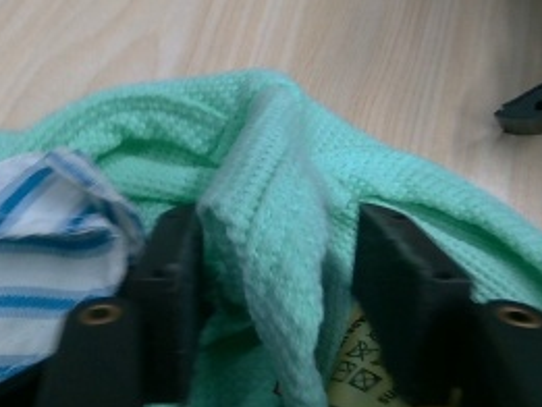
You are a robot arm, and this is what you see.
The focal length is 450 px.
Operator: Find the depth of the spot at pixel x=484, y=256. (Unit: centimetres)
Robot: About 11.7 cm from the camera.
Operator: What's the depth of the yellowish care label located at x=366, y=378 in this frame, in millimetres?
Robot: Maybe 88 mm.
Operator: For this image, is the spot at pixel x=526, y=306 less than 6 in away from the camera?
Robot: Yes
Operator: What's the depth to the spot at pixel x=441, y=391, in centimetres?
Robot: Maybe 7.6 cm.
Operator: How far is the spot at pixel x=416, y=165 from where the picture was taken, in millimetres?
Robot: 121 mm, roughly.
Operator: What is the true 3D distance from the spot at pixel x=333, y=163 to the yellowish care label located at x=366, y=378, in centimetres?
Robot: Close to 5.1 cm.
